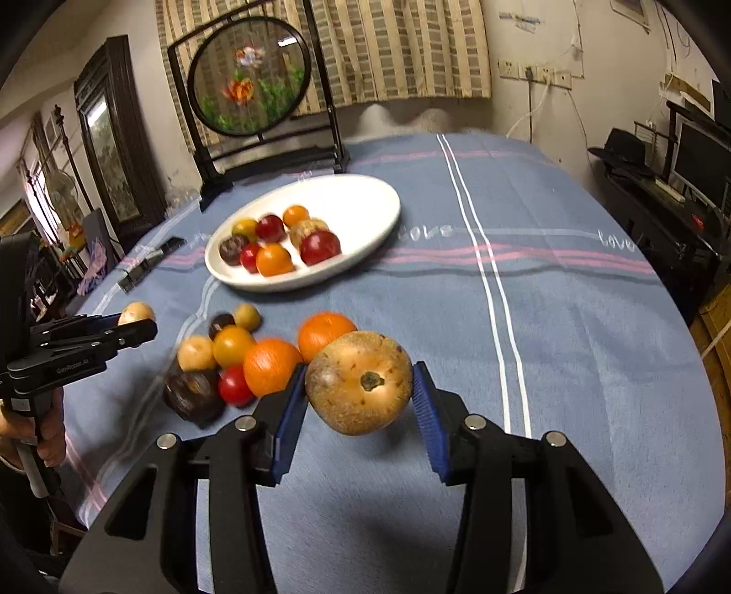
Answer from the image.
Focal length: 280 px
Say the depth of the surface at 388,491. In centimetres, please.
13.4 centimetres
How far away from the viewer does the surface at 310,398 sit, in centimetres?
10.7 centimetres
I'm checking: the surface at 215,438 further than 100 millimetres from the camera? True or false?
False
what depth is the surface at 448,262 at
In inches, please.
10.3 inches
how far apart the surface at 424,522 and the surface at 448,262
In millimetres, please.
222 millimetres
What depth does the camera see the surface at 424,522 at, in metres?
0.115 metres
